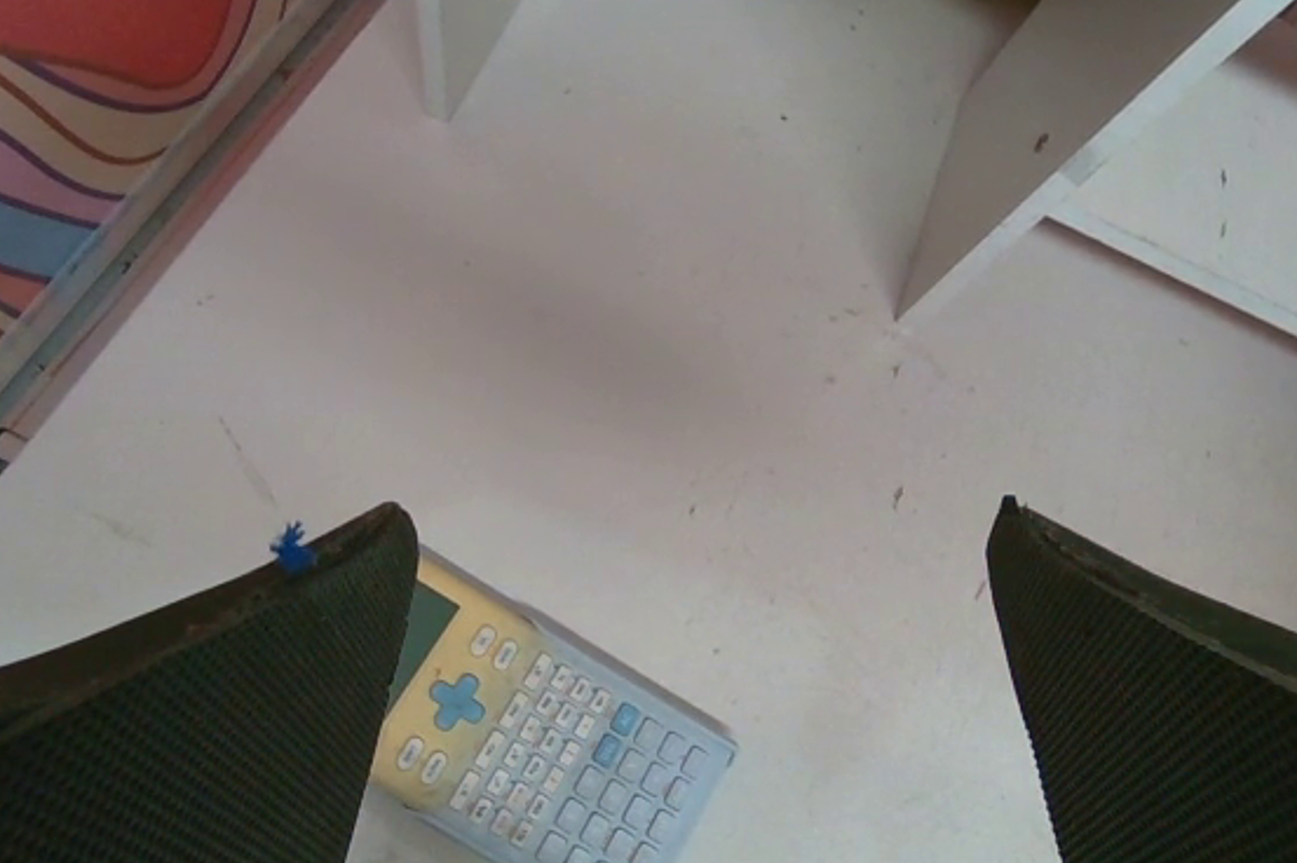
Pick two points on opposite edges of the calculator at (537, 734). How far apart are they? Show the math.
True size ≈ 8.2 cm
Opposite edges: (469, 848), (590, 648)
Size in pixels = √((590 − 469)² + (848 − 648)²) = 234 px
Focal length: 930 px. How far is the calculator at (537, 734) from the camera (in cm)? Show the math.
Distance = focal length × true size ÷ size in pixels = 930 × 8.2 ÷ 234 = 32.6 cm
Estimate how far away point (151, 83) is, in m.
0.412
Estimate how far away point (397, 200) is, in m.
0.412
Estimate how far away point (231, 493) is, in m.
0.359
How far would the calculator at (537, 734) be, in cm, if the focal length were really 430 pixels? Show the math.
Distance = focal length × true size ÷ size in pixels = 430 × 8.2 ÷ 234 = 15.1 cm
